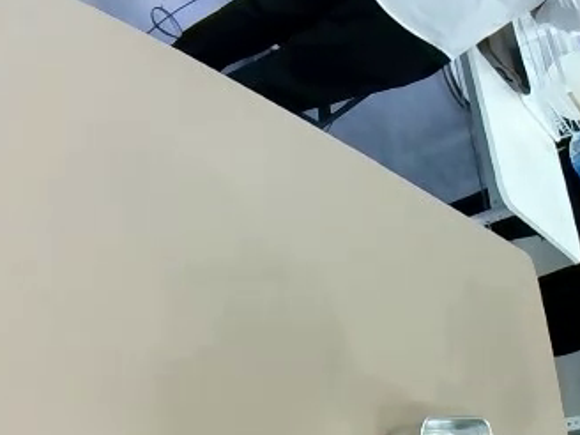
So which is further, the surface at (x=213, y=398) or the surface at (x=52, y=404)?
surface at (x=213, y=398)
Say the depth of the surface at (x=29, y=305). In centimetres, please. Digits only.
40.5
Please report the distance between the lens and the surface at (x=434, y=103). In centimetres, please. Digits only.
331.1
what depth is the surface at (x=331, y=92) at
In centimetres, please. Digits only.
127.3
